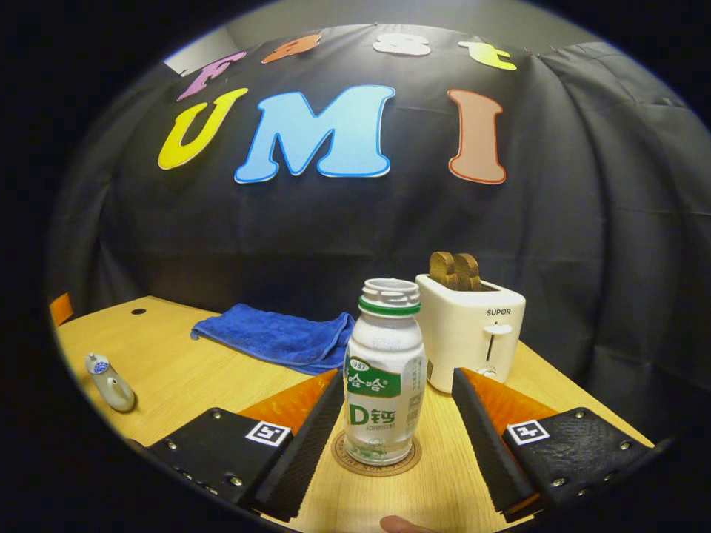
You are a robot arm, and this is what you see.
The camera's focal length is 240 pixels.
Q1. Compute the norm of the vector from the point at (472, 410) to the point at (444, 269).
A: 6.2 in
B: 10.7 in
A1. B

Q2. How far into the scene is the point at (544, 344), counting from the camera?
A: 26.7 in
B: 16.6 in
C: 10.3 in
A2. B

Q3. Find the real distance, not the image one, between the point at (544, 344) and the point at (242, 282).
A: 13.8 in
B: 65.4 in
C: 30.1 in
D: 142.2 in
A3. C

